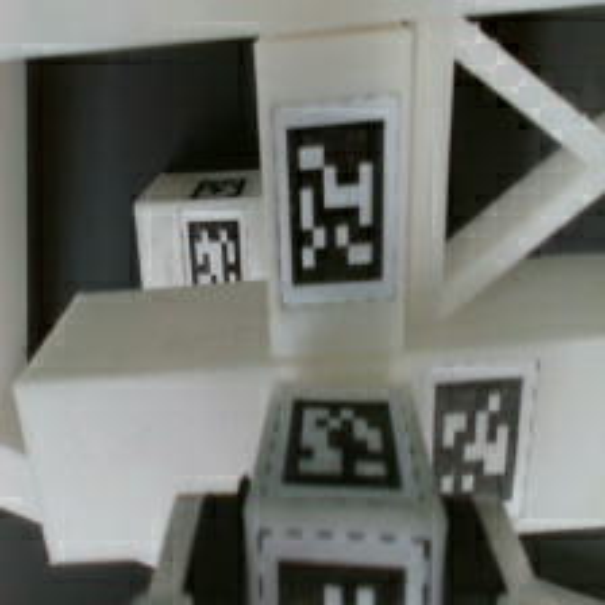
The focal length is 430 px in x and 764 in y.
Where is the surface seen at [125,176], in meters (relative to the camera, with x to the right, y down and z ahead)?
(-0.082, -0.031, 0.193)

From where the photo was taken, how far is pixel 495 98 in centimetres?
18.0

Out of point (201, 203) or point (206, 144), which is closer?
point (201, 203)

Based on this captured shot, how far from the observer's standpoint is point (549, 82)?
178 millimetres

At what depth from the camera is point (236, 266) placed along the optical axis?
17.2 centimetres

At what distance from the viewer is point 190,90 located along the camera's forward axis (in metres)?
0.183

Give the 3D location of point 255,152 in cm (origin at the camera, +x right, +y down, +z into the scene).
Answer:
(-2.3, -3.6, 18.8)

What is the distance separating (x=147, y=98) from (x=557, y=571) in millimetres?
250

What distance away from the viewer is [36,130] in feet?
0.624

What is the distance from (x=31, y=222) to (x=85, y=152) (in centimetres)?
3.5

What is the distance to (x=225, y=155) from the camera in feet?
0.621

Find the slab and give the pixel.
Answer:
(190, 392)

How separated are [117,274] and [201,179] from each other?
55mm

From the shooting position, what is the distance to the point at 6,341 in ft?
0.651

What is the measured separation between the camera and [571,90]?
0.586ft

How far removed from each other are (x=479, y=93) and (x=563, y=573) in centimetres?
16.0

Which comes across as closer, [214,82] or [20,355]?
[214,82]
